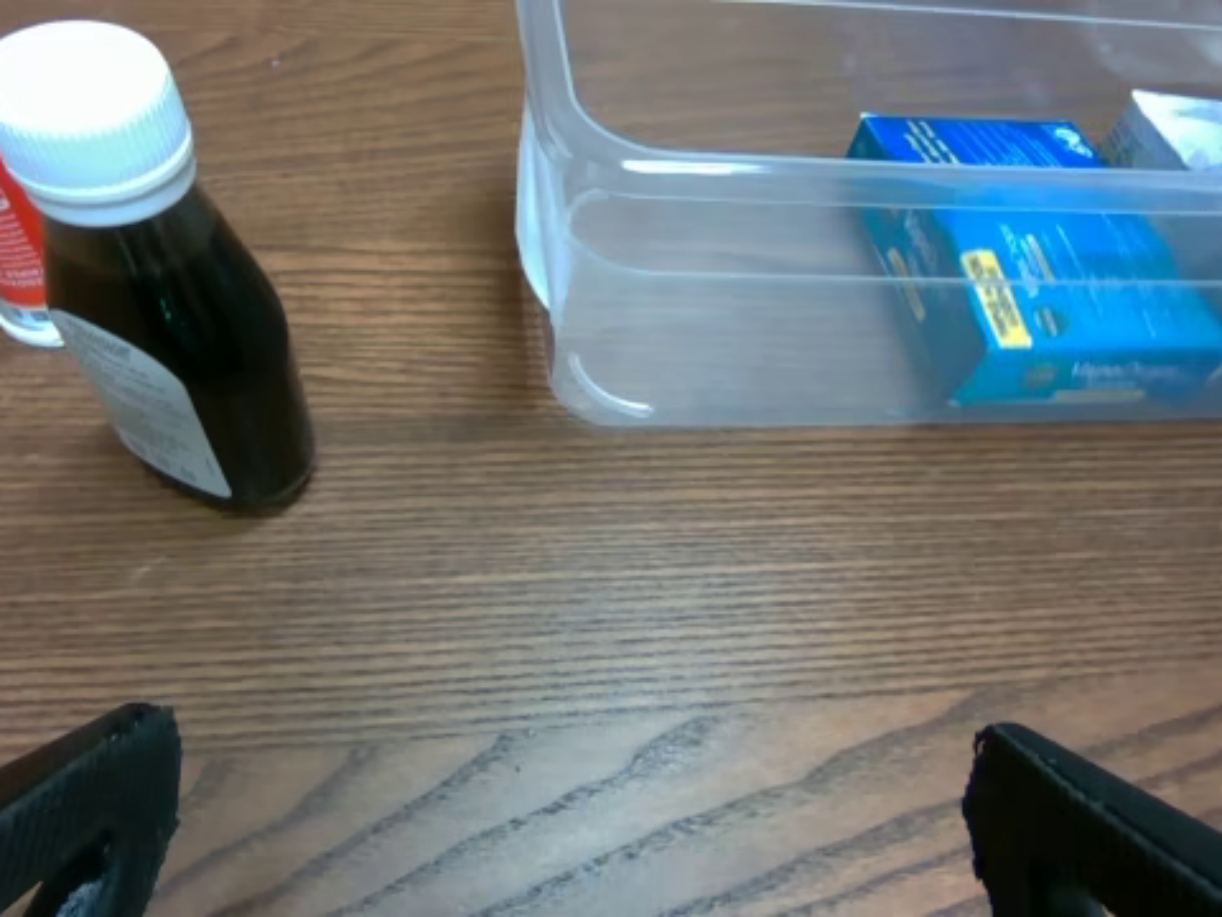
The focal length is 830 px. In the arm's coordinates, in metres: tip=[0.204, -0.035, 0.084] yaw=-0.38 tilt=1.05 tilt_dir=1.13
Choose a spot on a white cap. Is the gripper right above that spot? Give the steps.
White cap: pixel (77, 100)
Where the gripper would land: (512, 873)
Gap right in the picture ≈ -0.079 m
Gap up in the picture ≈ 0.092 m
Picture right, in the arm's axes = (cos(yaw), sin(yaw)) = (cos(-0.38), sin(-0.38)) = (0.929, -0.371)
Picture up, in the arm's axes = (-sin(yaw), cos(yaw)) = (0.371, 0.929)
Move = gap right × picture right + gap up × picture up = -0.079 × (0.929, -0.371) + 0.092 × (0.371, 0.929) = (-0.039, 0.115) m
New position = tip + move = (0.204, -0.035) + (-0.039, 0.115) = (0.165, 0.080) m
Length of the move = √((-0.039)² + 0.115²) = 0.121 m
Lined up (within 0.02 m)? 0.121 ≥ 0.02, so no
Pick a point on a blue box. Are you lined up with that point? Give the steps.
Blue box: pixel (1073, 322)
Where the gripper would land: (512, 873)
Gap right in the picture ≈ 0.149 m
Gap up in the picture ≈ 0.137 m
Picture right, in the arm's axes = (cos(yaw), sin(yaw)) = (cos(-0.38), sin(-0.38)) = (0.929, -0.371)
Picture up, in the arm's axes = (-sin(yaw), cos(yaw)) = (0.371, 0.929)
Move = gap right × picture right + gap up × picture up = 0.149 × (0.929, -0.371) + 0.137 × (0.371, 0.929) = (0.189, 0.072) m
New position = tip + move = (0.204, -0.035) + (0.189, 0.072) = (0.393, 0.037) m
Length of the move = √(0.189² + 0.072²) = 0.202 m
Lined up (within 0.02 m)? 0.202 ≥ 0.02, so no
